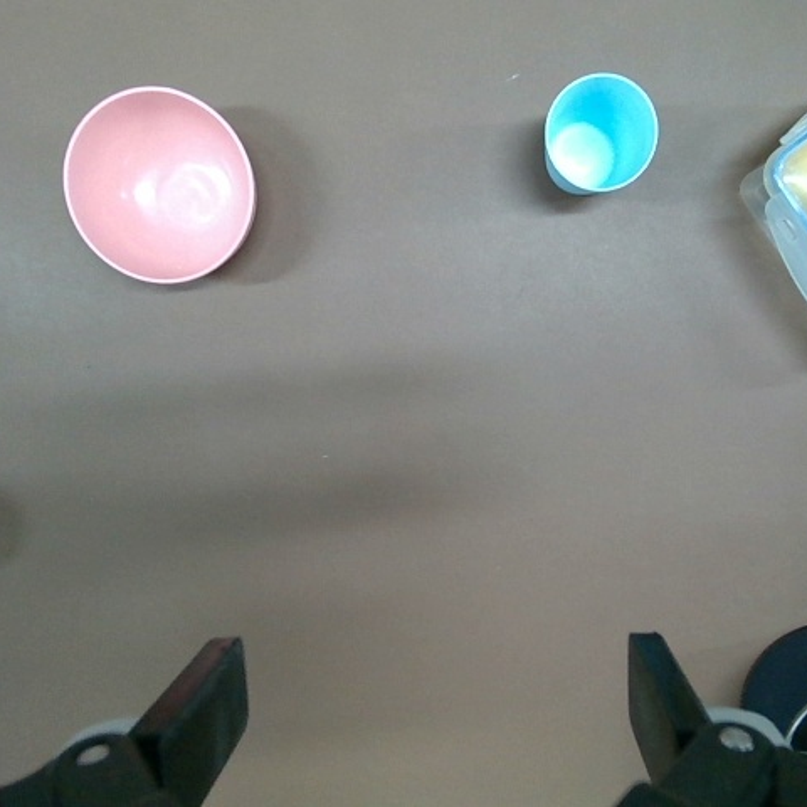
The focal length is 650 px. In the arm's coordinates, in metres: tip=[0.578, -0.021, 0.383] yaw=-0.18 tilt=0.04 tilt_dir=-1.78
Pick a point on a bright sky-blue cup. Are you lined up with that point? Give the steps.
Bright sky-blue cup: at (601, 118)
Where the gripper would land: (466, 406)
Offset right in the picture ≈ 0.106 m
Offset up in the picture ≈ 0.227 m
Picture right, in the arm's axes = (cos(yaw), sin(yaw)) = (cos(-0.18), sin(-0.18)) = (0.984, -0.179)
Picture up, in the arm's axes = (-sin(yaw), cos(yaw)) = (0.179, 0.984)
Move = offset right × picture right + offset up × picture up = 0.106 × (0.984, -0.179) + 0.227 × (0.179, 0.984) = (0.145, 0.204) m
New position = tip + move = (0.578, -0.021) + (0.145, 0.204) = (0.723, 0.183) m
Distance to move = √(0.145² + 0.204²) = 0.250 m
Lined up (within 0.02 m)? 0.250 ≥ 0.02, so no
